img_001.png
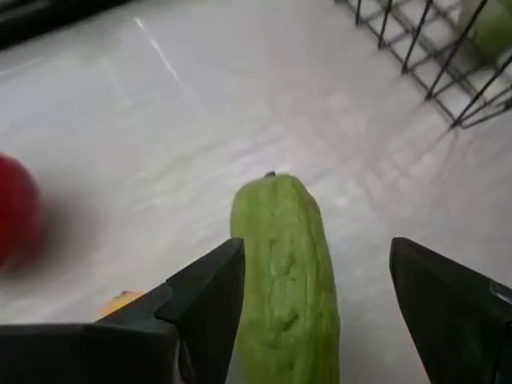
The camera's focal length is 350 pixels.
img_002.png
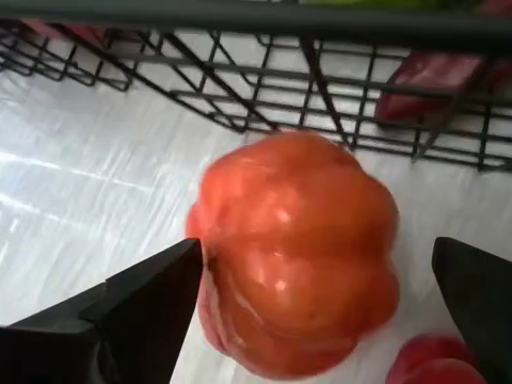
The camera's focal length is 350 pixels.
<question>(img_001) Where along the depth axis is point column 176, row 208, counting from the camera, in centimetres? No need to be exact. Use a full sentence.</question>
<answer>Point column 176, row 208 appears at a camera distance of 21cm.</answer>
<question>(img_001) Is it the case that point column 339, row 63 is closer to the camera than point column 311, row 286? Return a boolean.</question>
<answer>false</answer>
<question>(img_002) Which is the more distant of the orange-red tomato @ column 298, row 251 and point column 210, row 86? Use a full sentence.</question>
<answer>Between the orange-red tomato @ column 298, row 251 and point column 210, row 86, the greater distance from the camera belongs to point column 210, row 86.</answer>
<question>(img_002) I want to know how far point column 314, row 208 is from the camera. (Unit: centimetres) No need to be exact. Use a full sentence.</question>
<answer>Relative to the camera, point column 314, row 208 sits at a depth of 9cm.</answer>
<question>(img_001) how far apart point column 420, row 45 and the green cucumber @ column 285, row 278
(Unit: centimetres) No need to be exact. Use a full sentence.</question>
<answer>Taking depth into account, point column 420, row 45 and the green cucumber @ column 285, row 278 are 21cm apart.</answer>
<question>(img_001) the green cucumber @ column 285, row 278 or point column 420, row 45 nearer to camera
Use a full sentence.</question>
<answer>In the comparison between the green cucumber @ column 285, row 278 and point column 420, row 45, the closer to the camera is the green cucumber @ column 285, row 278.</answer>
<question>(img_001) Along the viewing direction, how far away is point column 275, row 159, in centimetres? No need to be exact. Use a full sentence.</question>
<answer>Point column 275, row 159 sits 22cm from the camera.</answer>
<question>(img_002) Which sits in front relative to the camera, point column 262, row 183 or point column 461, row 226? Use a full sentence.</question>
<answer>Of point column 262, row 183 and point column 461, row 226, the one in front from the camera's view is point column 262, row 183.</answer>
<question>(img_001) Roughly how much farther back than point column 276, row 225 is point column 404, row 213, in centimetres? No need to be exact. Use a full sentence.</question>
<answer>From the camera, point column 404, row 213 is more distant than point column 276, row 225 by 5cm.</answer>
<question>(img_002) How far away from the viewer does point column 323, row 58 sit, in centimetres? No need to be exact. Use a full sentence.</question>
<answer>The camera sees point column 323, row 58 at a depth of 18cm.</answer>
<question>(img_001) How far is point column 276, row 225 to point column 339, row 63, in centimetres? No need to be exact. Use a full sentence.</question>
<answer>The actual distance between point column 276, row 225 and point column 339, row 63 is close to 15cm.</answer>
